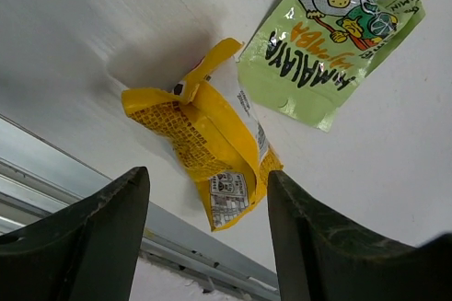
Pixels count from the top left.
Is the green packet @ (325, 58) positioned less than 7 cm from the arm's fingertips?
No.

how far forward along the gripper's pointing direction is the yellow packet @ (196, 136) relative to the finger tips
1.5 cm.

